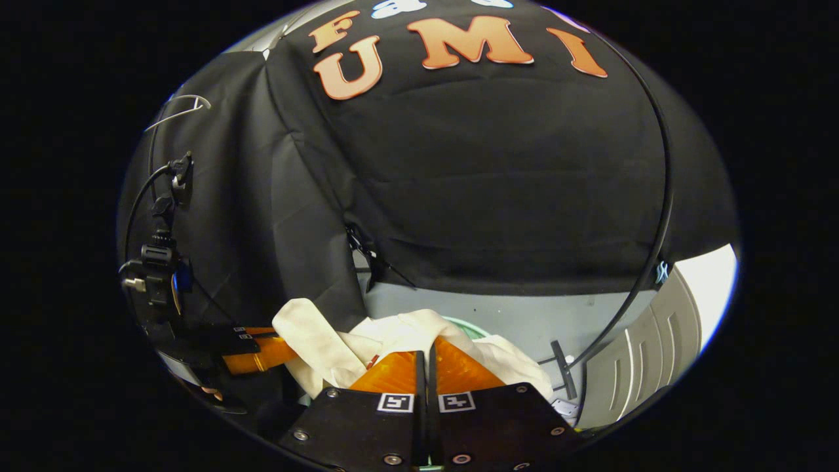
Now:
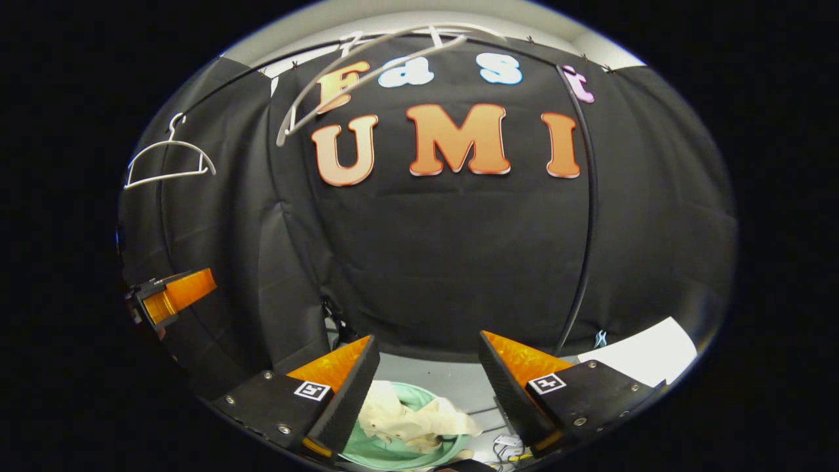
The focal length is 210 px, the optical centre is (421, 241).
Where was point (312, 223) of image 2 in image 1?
[327, 145]
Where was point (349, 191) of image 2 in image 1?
[360, 100]
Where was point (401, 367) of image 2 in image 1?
[443, 304]
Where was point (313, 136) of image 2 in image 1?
[315, 68]
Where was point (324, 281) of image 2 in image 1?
[348, 207]
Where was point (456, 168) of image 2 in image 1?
[474, 59]
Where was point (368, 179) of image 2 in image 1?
[379, 83]
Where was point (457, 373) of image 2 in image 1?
[508, 310]
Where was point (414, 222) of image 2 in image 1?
[439, 116]
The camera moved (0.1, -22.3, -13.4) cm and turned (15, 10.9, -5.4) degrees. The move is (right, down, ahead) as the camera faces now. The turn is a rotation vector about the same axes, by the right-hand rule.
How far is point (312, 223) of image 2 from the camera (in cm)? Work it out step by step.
Same point in image 1: (327, 145)
Lens distortion: too large to triangulate
Depth ≈ 92.9 cm
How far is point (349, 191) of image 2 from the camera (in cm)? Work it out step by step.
Same point in image 1: (360, 100)
Lens distortion: too large to triangulate
Depth ≈ 83.4 cm
